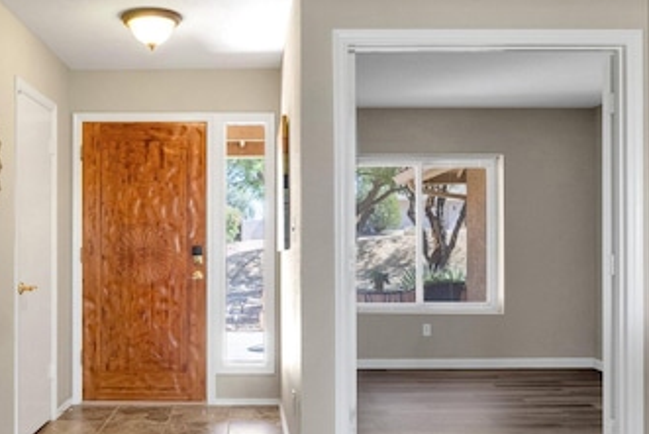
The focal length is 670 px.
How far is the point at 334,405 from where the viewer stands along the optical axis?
2.92m

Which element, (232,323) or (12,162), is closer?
(12,162)

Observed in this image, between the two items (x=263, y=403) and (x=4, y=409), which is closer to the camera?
(x=4, y=409)

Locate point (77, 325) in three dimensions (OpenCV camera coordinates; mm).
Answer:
(-1810, 789, 4736)

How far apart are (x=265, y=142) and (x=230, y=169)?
1.08ft

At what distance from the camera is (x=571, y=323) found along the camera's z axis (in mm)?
6616

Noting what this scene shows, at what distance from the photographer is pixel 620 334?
10.2ft

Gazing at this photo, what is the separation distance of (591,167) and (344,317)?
4519 millimetres

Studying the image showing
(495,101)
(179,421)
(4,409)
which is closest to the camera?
(4,409)

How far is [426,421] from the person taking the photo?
15.0ft

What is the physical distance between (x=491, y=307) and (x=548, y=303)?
52 centimetres

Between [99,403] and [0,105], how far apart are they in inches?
93.5

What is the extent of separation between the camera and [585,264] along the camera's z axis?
6668 mm

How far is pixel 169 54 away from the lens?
4.51 meters

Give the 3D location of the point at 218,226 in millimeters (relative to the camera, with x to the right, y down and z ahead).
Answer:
(-783, 73, 4876)

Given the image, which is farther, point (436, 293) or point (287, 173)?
point (436, 293)

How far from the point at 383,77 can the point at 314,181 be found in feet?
8.45

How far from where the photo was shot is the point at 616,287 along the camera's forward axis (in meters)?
3.15

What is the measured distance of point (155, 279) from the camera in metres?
4.83

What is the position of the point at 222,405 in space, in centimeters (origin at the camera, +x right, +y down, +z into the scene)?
(-75, 138, 483)

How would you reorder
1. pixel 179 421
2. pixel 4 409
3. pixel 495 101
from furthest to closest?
pixel 495 101
pixel 179 421
pixel 4 409

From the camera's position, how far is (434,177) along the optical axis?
265 inches

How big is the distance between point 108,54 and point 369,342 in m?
3.58
